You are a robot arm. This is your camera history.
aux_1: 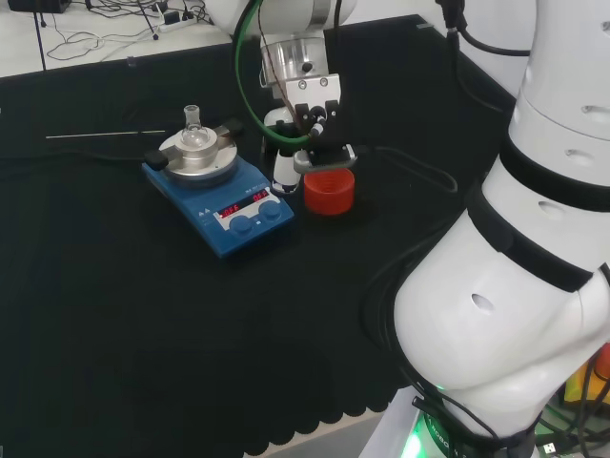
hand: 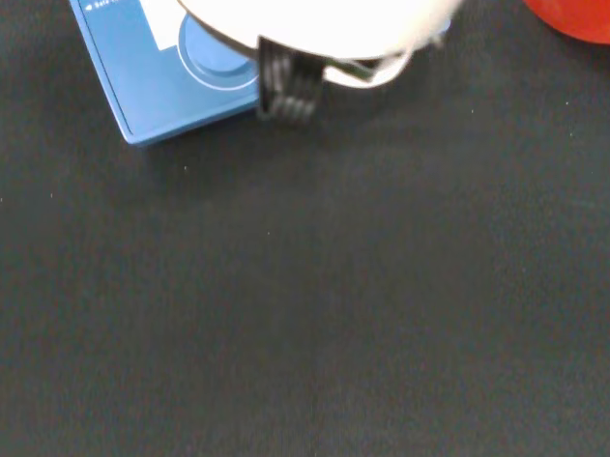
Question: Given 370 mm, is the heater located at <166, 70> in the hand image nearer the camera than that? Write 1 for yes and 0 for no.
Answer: 1

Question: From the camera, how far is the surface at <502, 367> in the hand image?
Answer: ~259 mm

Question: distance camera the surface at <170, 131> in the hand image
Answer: ~272 mm

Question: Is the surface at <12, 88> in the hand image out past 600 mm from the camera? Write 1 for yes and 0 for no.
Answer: 0

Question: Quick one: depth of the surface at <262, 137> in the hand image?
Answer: ~294 mm

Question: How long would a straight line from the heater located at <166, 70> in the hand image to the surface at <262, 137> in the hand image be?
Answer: ~55 mm

